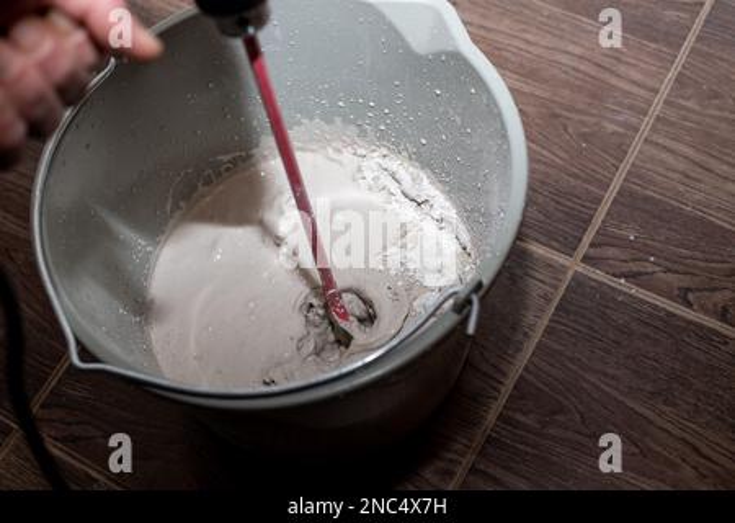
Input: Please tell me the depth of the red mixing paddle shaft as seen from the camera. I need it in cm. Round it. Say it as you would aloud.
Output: ninety-four centimetres
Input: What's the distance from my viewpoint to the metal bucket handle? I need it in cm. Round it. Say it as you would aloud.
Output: eighty-one centimetres
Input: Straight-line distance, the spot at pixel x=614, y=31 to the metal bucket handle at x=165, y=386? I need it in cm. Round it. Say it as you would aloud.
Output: sixty centimetres
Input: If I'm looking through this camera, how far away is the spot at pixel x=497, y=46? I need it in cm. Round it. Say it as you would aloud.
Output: one hundred nineteen centimetres
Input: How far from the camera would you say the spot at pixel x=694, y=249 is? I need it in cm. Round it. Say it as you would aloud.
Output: one hundred nine centimetres
